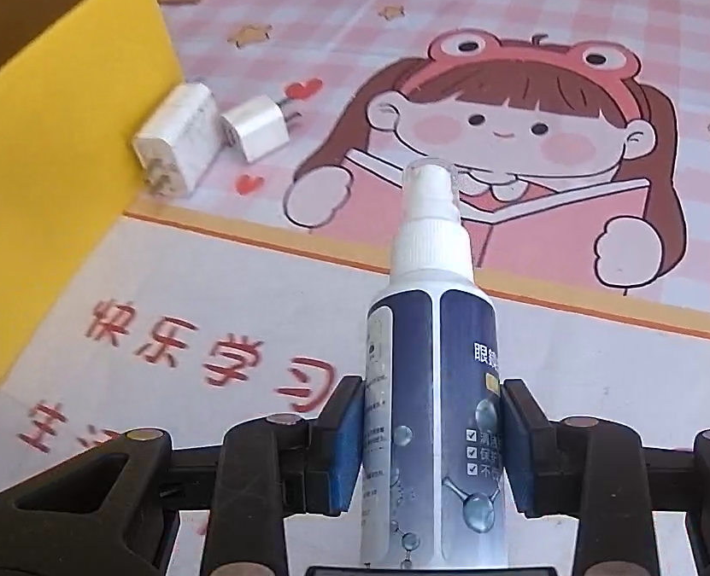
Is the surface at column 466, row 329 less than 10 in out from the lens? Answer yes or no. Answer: Yes.
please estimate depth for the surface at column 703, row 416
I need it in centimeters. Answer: 22.0 cm from the camera.
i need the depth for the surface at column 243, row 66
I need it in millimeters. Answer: Looks like 432 mm.
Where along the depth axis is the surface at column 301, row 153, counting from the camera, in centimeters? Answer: The depth is 35.9 cm.
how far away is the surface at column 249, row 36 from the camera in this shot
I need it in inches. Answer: About 18.1 in from the camera.
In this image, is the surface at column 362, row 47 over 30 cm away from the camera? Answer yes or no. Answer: Yes.
